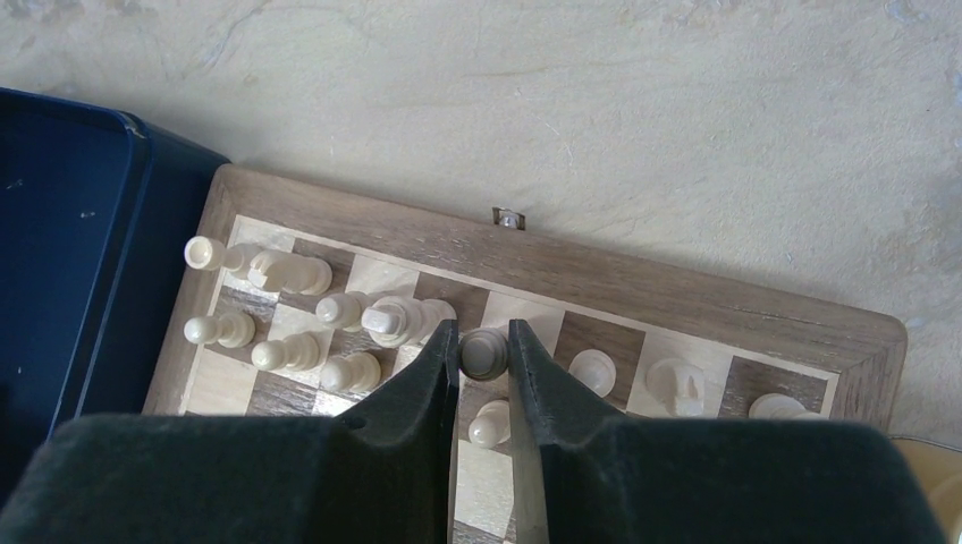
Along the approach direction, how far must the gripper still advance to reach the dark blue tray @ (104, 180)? The dark blue tray is 13.4 centimeters ahead.
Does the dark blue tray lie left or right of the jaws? Left for the dark blue tray.
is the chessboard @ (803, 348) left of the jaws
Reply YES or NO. NO
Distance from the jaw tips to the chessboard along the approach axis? Around 0.5 centimeters forward.
